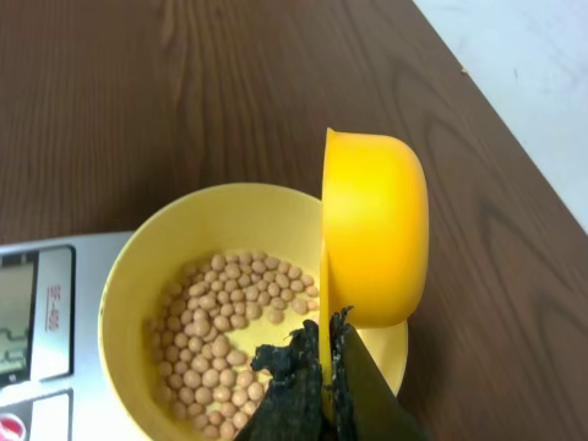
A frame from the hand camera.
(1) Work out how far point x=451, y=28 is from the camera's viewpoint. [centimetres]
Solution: 49.7 centimeters
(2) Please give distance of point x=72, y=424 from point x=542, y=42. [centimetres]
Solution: 48.9 centimeters
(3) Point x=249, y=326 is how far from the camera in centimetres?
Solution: 19.2 centimeters
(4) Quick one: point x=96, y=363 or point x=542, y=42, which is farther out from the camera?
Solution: point x=542, y=42
